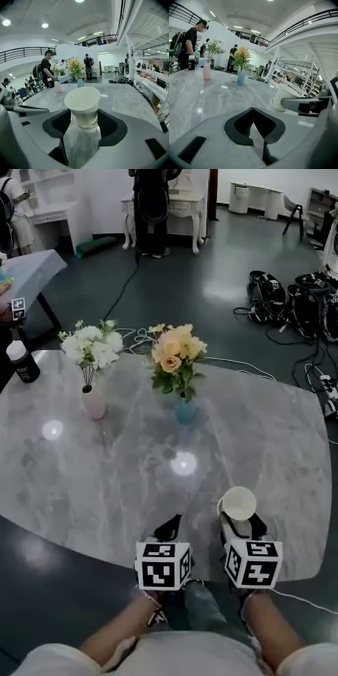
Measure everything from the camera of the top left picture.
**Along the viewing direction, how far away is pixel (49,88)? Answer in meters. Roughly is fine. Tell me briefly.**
Around 0.7 m.

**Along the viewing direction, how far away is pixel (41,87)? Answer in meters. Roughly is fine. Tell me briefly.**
The depth is 2.5 m.

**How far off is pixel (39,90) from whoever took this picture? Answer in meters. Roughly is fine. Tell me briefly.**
Roughly 2.9 m from the viewpoint.

